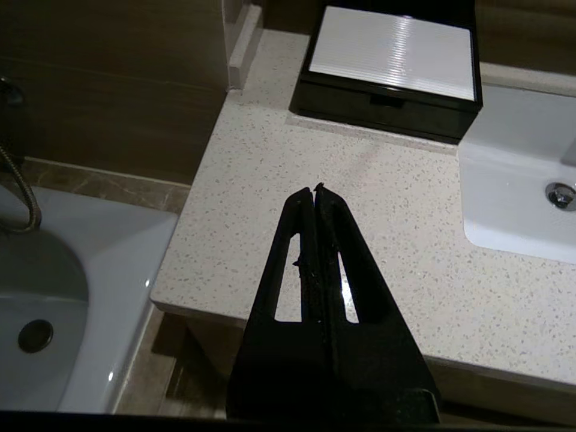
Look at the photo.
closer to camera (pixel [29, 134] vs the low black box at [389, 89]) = low black box at [389, 89]
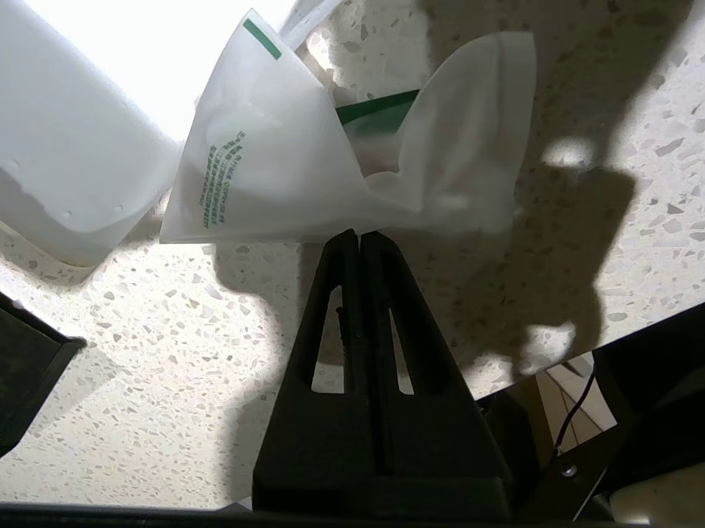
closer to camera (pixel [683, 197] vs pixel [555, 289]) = pixel [683, 197]
